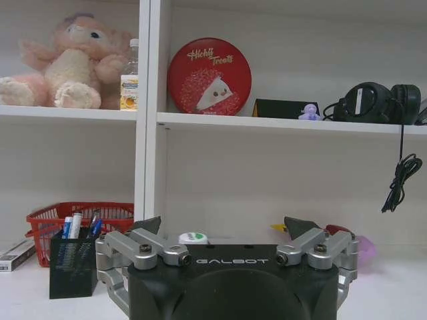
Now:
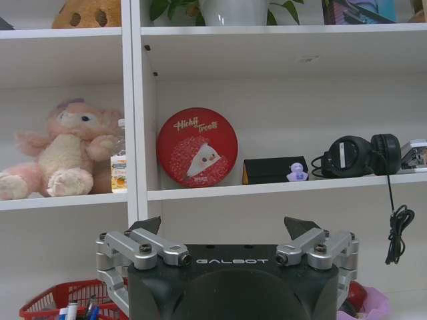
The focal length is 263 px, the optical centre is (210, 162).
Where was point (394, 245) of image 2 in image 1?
[394, 193]
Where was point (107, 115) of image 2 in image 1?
[117, 36]
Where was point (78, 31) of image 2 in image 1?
out of view
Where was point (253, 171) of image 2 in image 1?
[264, 110]
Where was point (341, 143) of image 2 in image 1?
[360, 89]
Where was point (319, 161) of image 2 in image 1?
[332, 108]
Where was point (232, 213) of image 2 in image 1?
[237, 153]
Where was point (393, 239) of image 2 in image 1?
[395, 188]
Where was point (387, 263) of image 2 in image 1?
[383, 210]
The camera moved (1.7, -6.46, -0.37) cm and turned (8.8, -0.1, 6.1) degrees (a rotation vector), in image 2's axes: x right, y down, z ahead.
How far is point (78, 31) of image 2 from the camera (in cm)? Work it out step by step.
In image 1: out of view, so can't triangulate
Depth by eye ≈ 53.3 cm
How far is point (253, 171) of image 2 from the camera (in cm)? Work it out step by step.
In image 1: (264, 110)
Lens distortion: small
Corrected for the turn = (264, 110) rotated by (-8.8, 0.1, -6.1) degrees = (260, 146)
Disparity in y = 146 − 171 = -25 px
Pixels from centre = 146 − 162 = -16 px
Depth = (focal length × move down − pixels from centre × move ahead) ÷ disparity = (263 × (-6.46) − (-16) × (-0.37)) ÷ (-25) = (-1698.98 − 5.92) ÷ (-25) = -1704.9 ÷ (-25) = 68.2 cm
